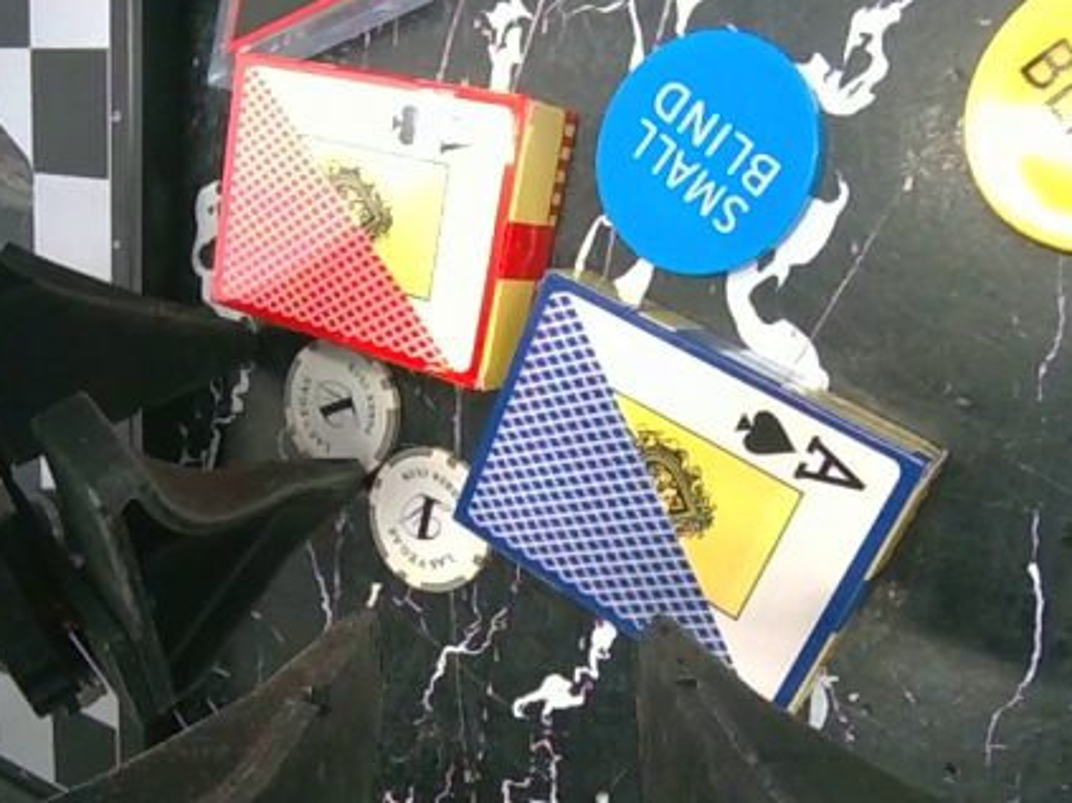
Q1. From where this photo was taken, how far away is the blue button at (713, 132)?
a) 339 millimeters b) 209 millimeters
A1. b

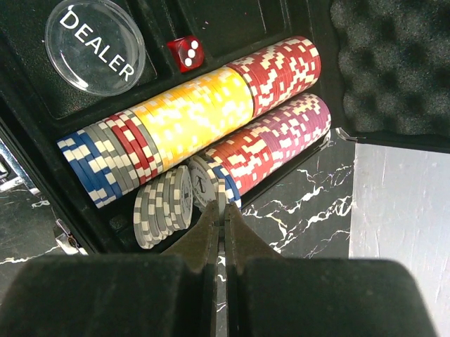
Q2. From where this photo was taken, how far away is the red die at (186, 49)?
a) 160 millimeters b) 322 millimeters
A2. a

